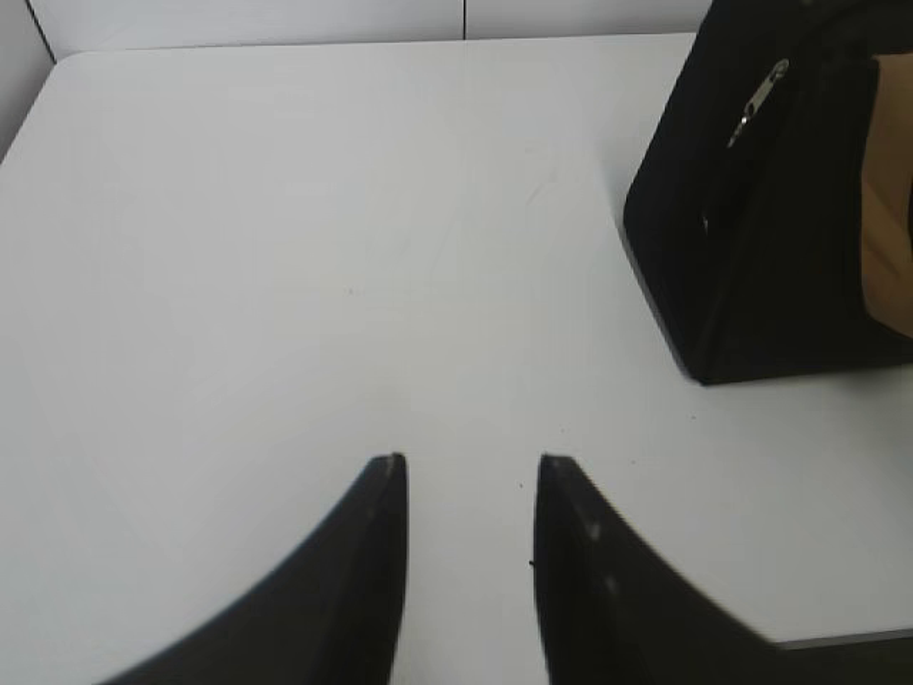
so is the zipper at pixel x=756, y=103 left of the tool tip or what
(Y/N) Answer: N
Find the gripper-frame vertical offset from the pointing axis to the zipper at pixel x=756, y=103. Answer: up: 0.048 m
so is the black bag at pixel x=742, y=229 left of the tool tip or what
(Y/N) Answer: N
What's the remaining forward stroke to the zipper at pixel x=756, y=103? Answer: roughly 0.251 m
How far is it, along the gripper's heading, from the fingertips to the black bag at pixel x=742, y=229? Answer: roughly 0.257 m
